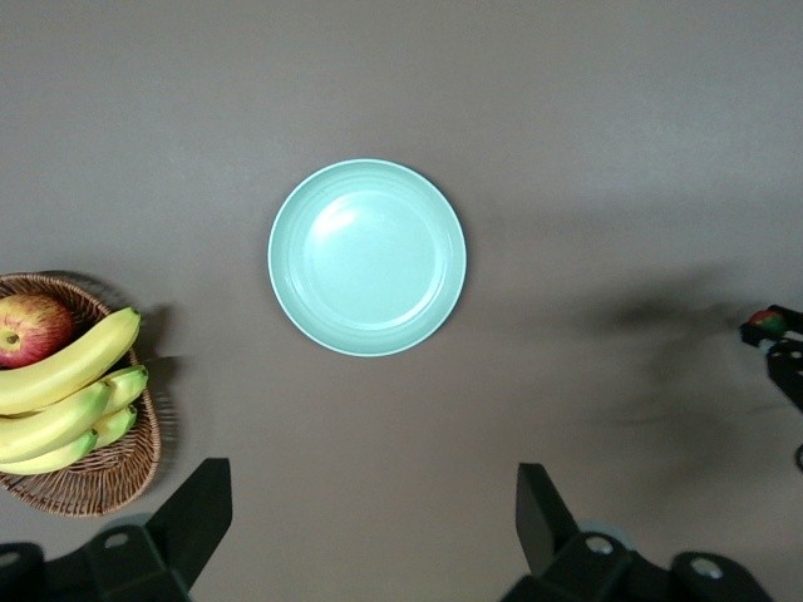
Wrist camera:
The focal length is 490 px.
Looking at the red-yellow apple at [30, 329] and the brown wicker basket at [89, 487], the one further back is the brown wicker basket.
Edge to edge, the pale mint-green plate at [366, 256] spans 201mm.
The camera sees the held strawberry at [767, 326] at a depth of 450mm.
